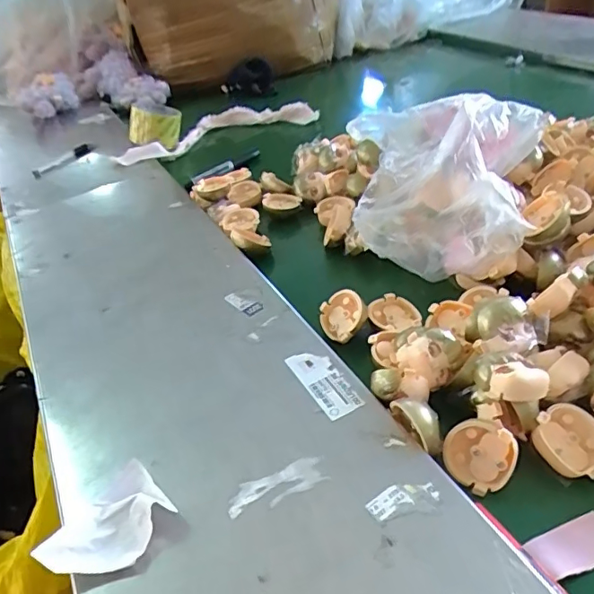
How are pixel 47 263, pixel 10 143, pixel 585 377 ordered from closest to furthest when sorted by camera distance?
pixel 585 377 → pixel 47 263 → pixel 10 143

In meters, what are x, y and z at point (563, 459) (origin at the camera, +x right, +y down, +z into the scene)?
(0.187, 0.115, 0.364)

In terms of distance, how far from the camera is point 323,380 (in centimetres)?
42.3

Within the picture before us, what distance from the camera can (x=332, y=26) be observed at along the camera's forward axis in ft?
4.088

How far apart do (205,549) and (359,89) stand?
51.84 inches

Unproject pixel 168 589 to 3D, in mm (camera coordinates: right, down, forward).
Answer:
(-77, 175, 310)

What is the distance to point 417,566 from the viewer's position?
0.303 m

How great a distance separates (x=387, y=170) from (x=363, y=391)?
0.257m

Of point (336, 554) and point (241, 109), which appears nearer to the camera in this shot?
point (336, 554)

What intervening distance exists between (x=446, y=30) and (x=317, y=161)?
2.810ft

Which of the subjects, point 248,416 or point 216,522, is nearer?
point 216,522

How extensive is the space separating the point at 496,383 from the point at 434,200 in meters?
0.241

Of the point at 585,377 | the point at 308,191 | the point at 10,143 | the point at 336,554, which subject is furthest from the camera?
the point at 10,143

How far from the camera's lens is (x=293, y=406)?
1.349ft

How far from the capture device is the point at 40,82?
96.8 cm

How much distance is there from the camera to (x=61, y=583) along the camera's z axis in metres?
0.441

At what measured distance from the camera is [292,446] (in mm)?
378

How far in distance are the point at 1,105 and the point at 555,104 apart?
3.608ft

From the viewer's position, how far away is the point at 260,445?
0.381m

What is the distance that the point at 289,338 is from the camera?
0.466 meters

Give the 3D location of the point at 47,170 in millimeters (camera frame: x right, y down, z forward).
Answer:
(-404, -204, 835)

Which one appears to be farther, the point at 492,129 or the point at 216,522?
the point at 492,129

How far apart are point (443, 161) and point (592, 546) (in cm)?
34.9
